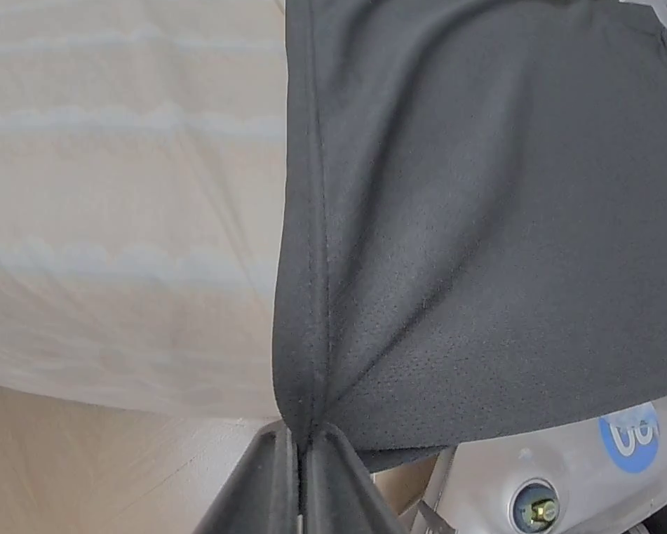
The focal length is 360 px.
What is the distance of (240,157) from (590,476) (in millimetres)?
398

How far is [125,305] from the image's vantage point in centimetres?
15.7

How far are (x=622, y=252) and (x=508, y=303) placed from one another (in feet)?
0.31

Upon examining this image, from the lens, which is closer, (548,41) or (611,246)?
(611,246)

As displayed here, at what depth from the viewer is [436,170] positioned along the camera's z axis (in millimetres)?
172

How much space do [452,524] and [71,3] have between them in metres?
0.55

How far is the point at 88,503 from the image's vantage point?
407mm

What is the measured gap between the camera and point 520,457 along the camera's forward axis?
284mm

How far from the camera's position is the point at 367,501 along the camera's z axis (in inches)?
2.56

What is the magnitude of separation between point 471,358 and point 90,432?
0.56 m

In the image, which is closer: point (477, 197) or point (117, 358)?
point (477, 197)

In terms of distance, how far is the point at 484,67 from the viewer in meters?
0.22

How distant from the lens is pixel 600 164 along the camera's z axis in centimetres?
20.6

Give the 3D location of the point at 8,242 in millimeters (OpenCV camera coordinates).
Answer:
(-156, -10, 135)

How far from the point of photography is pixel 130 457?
45.0 cm

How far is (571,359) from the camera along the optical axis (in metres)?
0.15

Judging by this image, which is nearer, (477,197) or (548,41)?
(477,197)

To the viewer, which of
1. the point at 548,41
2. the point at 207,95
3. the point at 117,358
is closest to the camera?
the point at 207,95

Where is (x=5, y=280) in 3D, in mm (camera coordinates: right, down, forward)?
(-166, 9, 143)

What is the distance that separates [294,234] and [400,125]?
0.09 meters

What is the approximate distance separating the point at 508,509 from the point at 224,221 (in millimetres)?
318

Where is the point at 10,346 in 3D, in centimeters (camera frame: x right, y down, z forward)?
(-24.9, 6.7, 21.7)

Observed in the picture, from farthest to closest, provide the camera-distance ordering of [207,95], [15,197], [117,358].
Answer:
[117,358] > [207,95] > [15,197]
